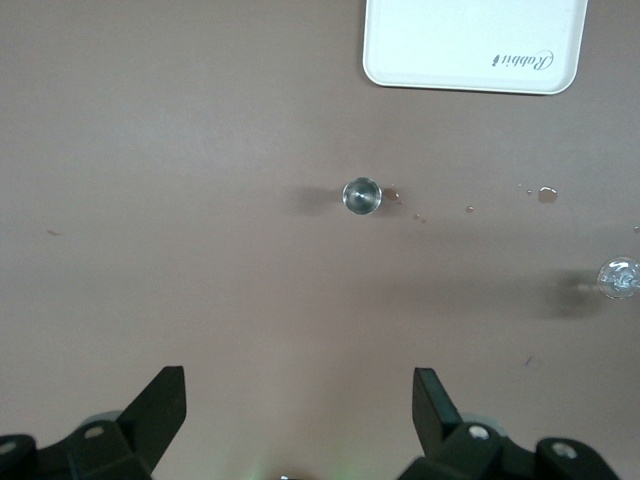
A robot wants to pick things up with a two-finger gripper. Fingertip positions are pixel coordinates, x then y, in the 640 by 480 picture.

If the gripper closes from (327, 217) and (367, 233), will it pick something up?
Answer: No

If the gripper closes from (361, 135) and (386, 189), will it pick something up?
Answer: No

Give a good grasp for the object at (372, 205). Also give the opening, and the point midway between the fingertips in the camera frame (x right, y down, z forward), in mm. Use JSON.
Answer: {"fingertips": [[346, 216], [375, 174]], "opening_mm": 68, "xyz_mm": [51, -66, 524]}

